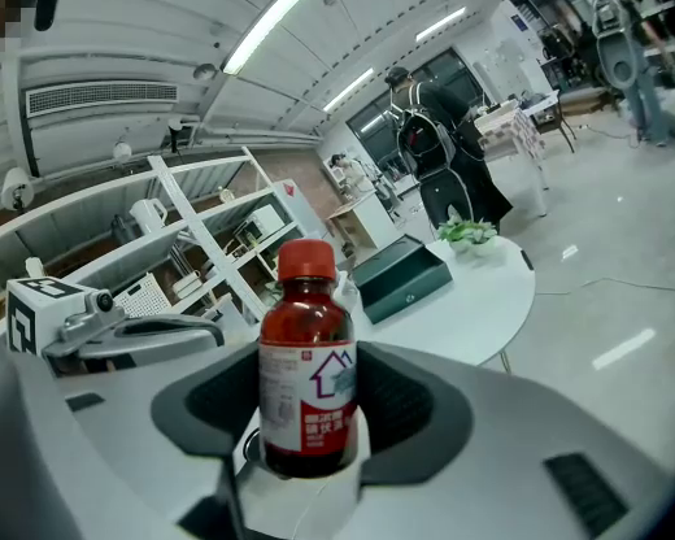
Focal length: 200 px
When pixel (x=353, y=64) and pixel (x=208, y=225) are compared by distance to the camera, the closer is pixel (x=208, y=225).
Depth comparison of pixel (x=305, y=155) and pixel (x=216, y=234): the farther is pixel (x=305, y=155).
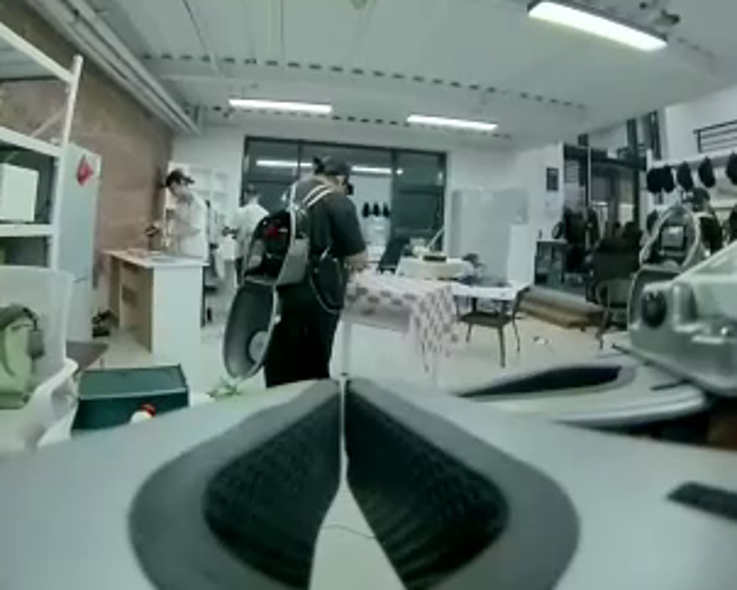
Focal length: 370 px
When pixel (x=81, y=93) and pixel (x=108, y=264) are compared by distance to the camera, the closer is pixel (x=81, y=93).
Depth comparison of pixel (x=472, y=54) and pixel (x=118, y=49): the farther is pixel (x=472, y=54).
